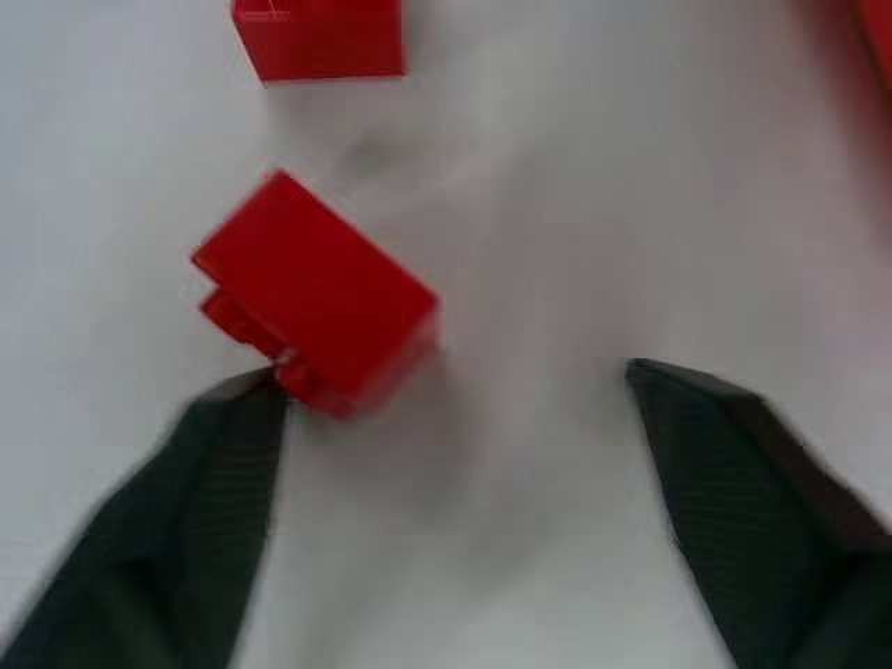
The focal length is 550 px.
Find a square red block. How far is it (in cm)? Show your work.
Location: (308, 293)
Endpoints: (264, 353), (367, 241)
Size in pixels = √((367 - 264)² + (353 - 241)²) = 152 px
Actual size ≈ 2.4 cm
Depth = focal length · actual size / size in pixels = 550 · 2.4 / 152 = 8.7 cm
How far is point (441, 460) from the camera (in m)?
0.104
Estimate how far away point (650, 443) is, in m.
0.093
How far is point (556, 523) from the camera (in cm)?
10.0
